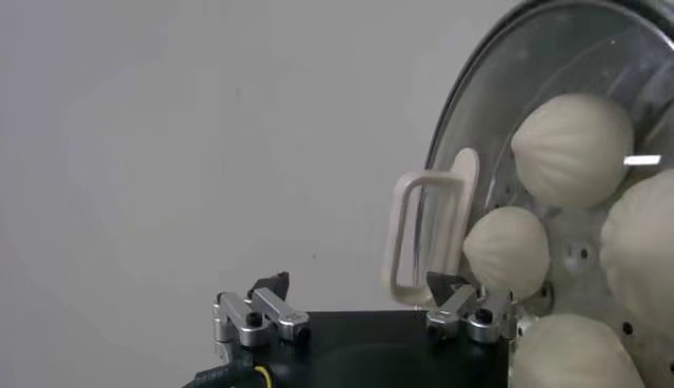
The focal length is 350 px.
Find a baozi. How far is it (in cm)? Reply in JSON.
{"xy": [572, 141], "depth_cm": 21.0}
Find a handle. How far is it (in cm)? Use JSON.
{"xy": [464, 165], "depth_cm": 32.1}
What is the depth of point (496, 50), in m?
0.257
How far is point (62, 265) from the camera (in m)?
0.485
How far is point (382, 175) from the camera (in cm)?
52.6
